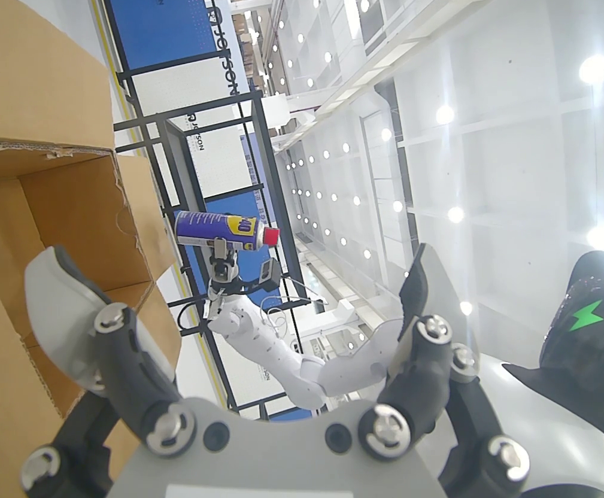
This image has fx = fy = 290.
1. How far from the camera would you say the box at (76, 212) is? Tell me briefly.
Looking through the camera, the box at (76, 212) is about 42.8 centimeters away.
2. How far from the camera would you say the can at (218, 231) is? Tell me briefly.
Looking through the camera, the can at (218, 231) is about 51.8 centimeters away.
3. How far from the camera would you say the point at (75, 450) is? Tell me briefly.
Looking through the camera, the point at (75, 450) is about 6.8 centimeters away.
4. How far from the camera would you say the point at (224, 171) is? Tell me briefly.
Looking through the camera, the point at (224, 171) is about 296.3 centimeters away.
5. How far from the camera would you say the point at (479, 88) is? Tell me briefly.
Looking through the camera, the point at (479, 88) is about 417.7 centimeters away.
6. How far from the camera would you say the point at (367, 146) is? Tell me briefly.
Looking through the camera, the point at (367, 146) is about 589.5 centimeters away.
